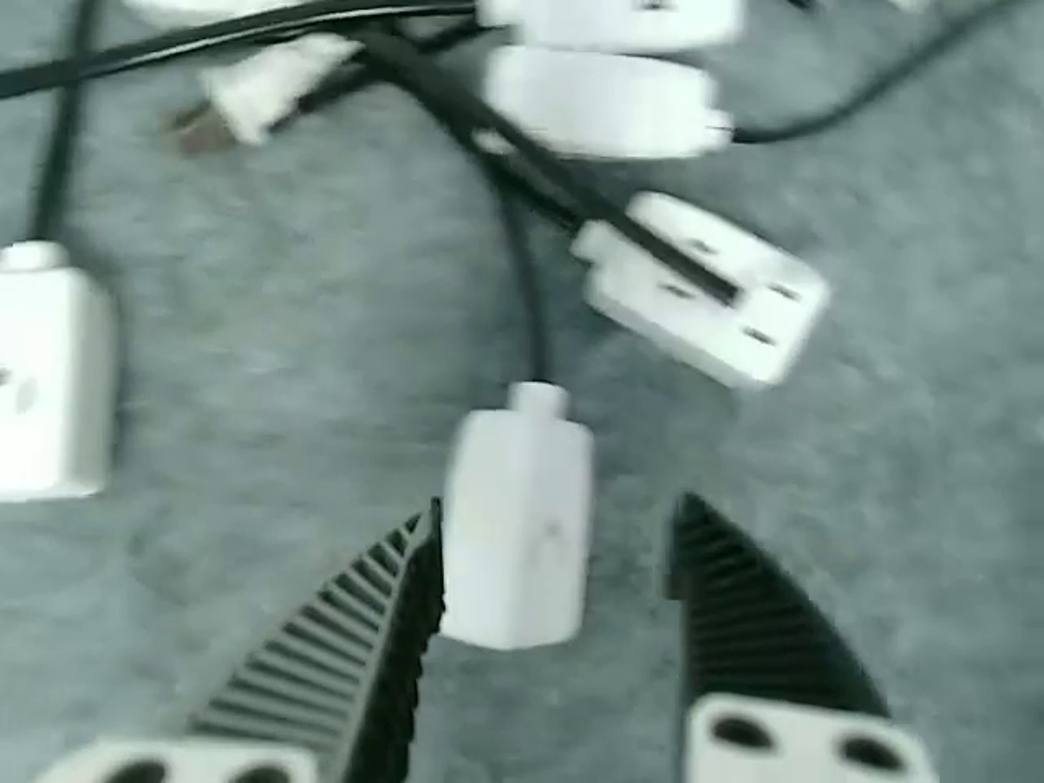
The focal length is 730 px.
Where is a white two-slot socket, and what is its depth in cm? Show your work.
Location: (747, 341)
Opposite edges: (661, 346), (728, 222)
Apparent span = √((728 - 661)² + (346 - 222)²) = 141 px
Physical span ≈ 3.2 cm
Distance = focal length · physical span / apparent span = 730 · 3.2 / 141 = 16.6 cm
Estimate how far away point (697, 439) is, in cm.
18.4
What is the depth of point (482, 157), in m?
0.183
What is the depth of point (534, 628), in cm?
15.8
